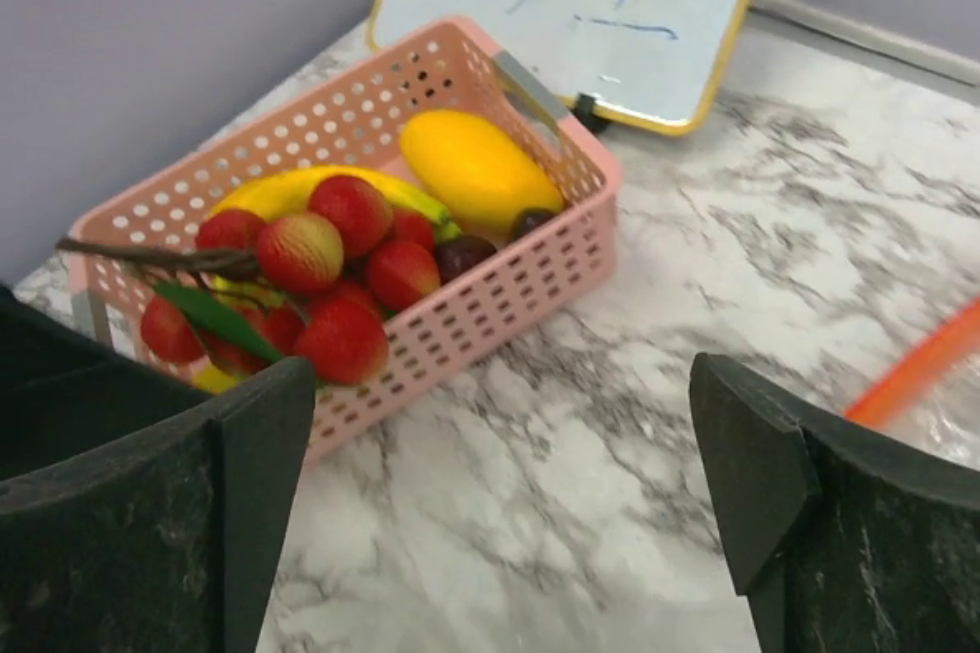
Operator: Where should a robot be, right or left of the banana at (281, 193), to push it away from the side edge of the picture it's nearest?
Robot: Left
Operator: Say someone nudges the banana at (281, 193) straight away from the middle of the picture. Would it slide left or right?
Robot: Left
